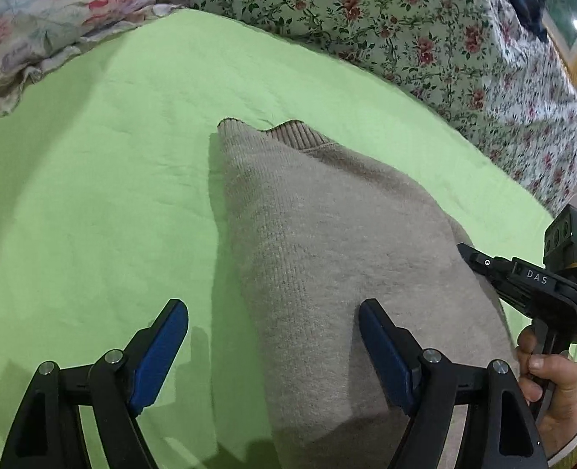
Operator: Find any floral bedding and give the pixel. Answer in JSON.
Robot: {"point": [385, 18]}
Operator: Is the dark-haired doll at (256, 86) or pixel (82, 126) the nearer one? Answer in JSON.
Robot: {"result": null}
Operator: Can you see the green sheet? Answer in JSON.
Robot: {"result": true}
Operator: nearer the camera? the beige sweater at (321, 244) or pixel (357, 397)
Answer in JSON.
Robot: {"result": "pixel (357, 397)"}
